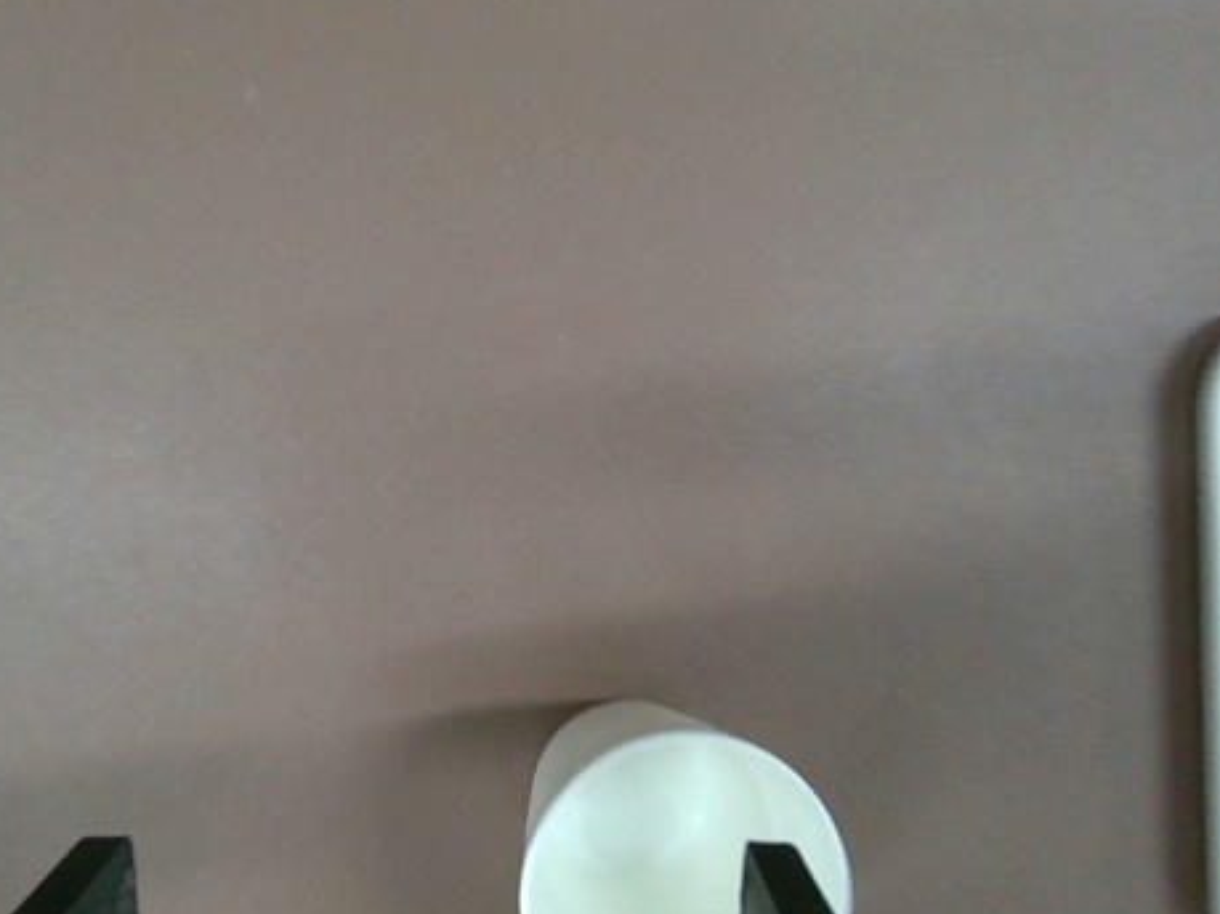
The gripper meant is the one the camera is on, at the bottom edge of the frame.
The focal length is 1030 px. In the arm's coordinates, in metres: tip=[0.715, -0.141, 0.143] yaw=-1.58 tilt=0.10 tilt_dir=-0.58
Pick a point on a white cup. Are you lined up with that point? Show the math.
White cup: at (649, 801)
Where the gripper would land: (443, 712)
Offset right in the picture ~ 0.063 m
Offset up in the picture ~ -0.028 m
Picture right, in the arm's axes = (cos(yaw), sin(yaw)) = (cos(-1.58), sin(-1.58)) = (-0.009, -1.000)
Picture up, in the arm's axes = (-sin(yaw), cos(yaw)) = (1.000, -0.009)
Move = offset right * picture right + offset up * picture up = 0.063 * (-0.009, -1.000) + (-0.028) * (1.000, -0.009) = (-0.029, -0.063) m
Target = tip + move = (0.715, -0.141) + (-0.029, -0.063) = (0.686, -0.204) m
Length of the move = sqrt((-0.029)**2 + (-0.063)**2) = 0.069 m
Lined up (within 0.02 m)? 0.069 >= 0.02, so no
